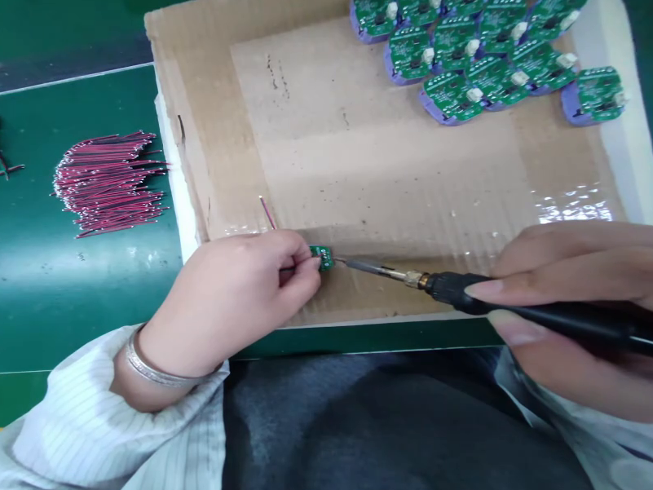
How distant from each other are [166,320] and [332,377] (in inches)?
5.41

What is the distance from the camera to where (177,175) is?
194 millimetres

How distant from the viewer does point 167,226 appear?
0.200 meters

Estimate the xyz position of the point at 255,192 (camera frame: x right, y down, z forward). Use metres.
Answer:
(-0.059, -0.057, 0.200)

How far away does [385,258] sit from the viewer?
0.215m

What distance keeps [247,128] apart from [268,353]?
0.253m

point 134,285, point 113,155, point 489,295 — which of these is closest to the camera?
point 489,295

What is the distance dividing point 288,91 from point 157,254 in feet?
0.699

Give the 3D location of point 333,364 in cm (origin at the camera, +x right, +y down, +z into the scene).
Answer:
(0.3, 12.2, 20.6)

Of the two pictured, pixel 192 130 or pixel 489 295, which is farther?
pixel 192 130

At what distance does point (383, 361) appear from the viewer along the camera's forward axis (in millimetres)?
240

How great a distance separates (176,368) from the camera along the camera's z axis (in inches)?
4.75

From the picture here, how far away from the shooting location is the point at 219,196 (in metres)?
0.197

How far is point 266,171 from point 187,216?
0.277ft

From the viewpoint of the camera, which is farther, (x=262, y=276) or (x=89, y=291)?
(x=89, y=291)

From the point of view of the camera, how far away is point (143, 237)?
0.198 metres

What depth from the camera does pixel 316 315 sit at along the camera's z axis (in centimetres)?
21.0

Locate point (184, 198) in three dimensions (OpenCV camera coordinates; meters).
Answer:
(-0.121, -0.053, 0.195)

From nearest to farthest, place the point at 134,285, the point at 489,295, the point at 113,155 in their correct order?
the point at 489,295, the point at 113,155, the point at 134,285

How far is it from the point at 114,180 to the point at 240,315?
0.188 m

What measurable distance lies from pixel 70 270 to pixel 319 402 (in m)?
0.253

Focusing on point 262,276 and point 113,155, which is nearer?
point 262,276

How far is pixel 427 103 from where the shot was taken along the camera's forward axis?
0.208m
